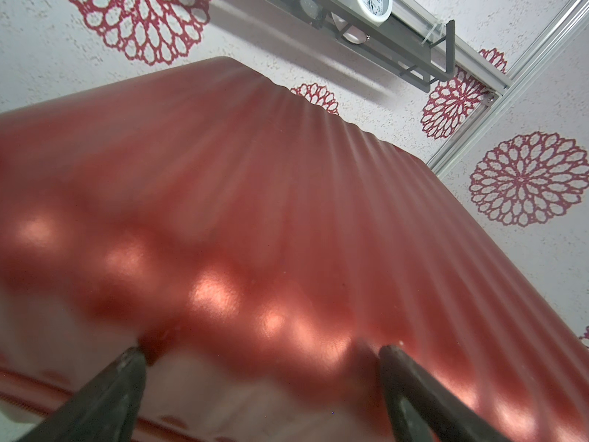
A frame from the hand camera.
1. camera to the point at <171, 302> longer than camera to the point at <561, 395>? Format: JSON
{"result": false}
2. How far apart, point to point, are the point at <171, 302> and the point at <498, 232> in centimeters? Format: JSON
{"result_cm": 82.6}
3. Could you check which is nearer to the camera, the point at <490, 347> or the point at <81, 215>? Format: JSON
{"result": "point at <81, 215>"}
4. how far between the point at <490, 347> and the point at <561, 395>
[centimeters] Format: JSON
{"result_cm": 3.6}
